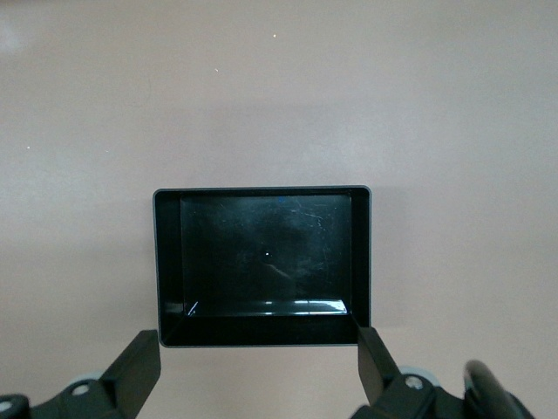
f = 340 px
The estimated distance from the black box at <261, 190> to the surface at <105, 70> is 356 mm.
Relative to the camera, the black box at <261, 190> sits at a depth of 560 mm.
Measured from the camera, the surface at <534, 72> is 576 mm away.
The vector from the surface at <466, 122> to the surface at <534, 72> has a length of 142 mm.
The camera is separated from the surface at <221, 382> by 621 mm.
